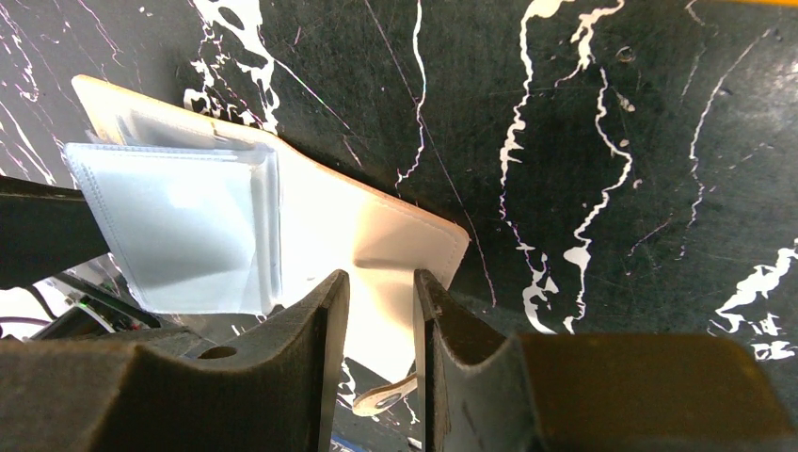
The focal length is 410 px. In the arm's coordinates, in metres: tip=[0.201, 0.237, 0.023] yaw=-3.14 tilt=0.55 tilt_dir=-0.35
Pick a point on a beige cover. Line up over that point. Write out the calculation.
Beige cover: pixel (376, 236)
Going straight down, the gripper lands at: (387, 267)
Offset right in the picture ~ -0.004 m
Offset up in the picture ~ 0.013 m
Picture right, in the arm's axes = (cos(yaw), sin(yaw)) = (cos(-3.14), sin(-3.14)) = (-1.000, -0.002)
Picture up, in the arm's axes = (-sin(yaw), cos(yaw)) = (0.002, -1.000)
Move = offset right * picture right + offset up * picture up = -0.004 * (-1.000, -0.002) + 0.013 * (0.002, -1.000) = (0.004, -0.013) m
Target = tip + move = (0.201, 0.237) + (0.004, -0.013) = (0.205, 0.224) m
Length of the move = sqrt(0.004**2 + (-0.013)**2) = 0.014 m
Lined up to begin with (within 0.02 m)? 0.014 < 0.02, so yes
